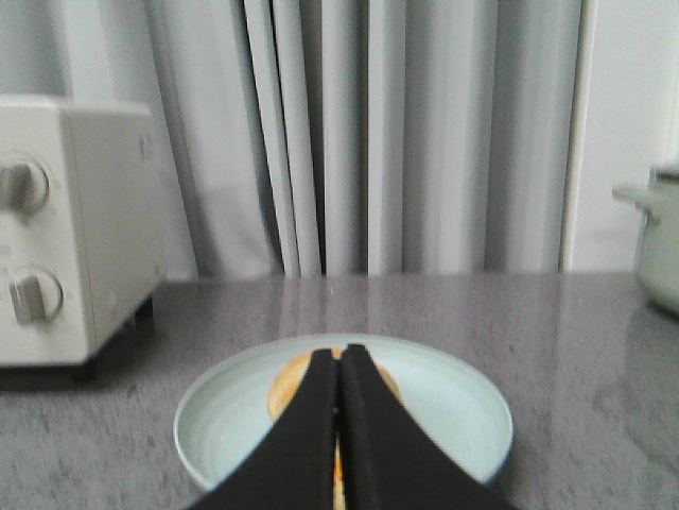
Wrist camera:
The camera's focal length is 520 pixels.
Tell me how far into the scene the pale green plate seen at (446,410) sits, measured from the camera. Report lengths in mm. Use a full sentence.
The z-distance from the camera to the pale green plate seen at (446,410) is 347mm.
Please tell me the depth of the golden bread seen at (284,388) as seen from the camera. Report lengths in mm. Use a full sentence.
In this image, the depth of the golden bread seen at (284,388) is roughly 318mm.
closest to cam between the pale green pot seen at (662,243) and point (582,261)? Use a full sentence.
Checking the pale green pot seen at (662,243) against point (582,261), the one with less depth is the pale green pot seen at (662,243).
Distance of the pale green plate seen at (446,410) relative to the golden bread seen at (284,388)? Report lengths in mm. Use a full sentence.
The segment joining the golden bread seen at (284,388) and the pale green plate seen at (446,410) has a length of 110mm.
